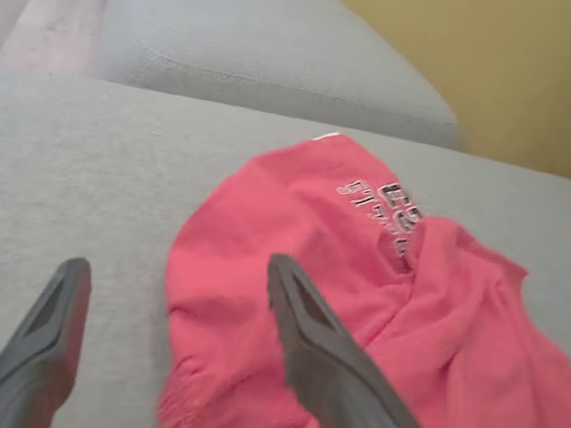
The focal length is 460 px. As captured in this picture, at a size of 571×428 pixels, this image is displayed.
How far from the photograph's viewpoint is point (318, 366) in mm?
80

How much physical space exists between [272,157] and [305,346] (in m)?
0.206

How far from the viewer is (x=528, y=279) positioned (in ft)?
1.201

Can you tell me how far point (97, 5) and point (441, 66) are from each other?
53.14 inches

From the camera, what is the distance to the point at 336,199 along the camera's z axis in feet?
0.914

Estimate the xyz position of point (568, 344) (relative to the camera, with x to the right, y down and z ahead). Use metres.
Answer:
(0.175, 0.083, 0.327)

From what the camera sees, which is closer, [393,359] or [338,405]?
[338,405]

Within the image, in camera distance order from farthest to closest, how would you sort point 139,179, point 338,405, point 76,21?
point 76,21
point 139,179
point 338,405

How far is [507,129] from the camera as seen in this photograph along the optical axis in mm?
813

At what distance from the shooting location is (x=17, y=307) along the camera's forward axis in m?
0.181

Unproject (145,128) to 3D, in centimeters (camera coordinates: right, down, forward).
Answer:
(-10.4, -6.5, 33.6)

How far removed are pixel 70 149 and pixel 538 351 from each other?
0.923 ft

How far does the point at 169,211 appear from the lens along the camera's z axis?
26.9 cm

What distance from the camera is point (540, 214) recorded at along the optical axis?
477 millimetres

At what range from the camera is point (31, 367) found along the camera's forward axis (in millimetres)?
68

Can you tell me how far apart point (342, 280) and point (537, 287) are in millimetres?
202

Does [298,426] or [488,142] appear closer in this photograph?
[298,426]

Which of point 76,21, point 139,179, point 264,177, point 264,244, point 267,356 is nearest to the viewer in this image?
point 267,356

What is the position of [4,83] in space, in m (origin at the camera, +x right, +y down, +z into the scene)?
(-0.215, -0.103, 0.319)

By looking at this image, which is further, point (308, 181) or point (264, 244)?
point (308, 181)

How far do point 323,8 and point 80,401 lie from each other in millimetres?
992

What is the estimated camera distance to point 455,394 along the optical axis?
18.4 centimetres

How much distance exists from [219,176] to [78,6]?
1650 millimetres
